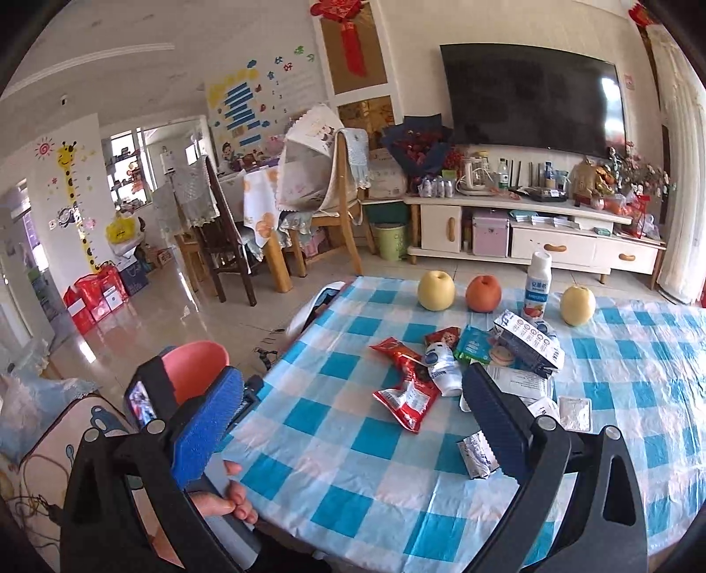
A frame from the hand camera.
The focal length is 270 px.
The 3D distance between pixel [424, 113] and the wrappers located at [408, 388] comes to 5.7 ft.
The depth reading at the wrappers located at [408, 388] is 1.2 ft.
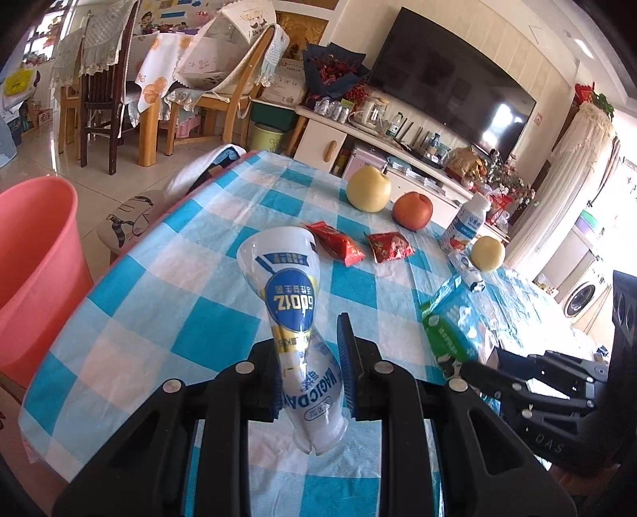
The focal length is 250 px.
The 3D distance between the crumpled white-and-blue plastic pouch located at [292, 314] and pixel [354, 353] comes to 0.1 ft.
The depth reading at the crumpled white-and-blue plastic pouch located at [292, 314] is 0.3 ft.
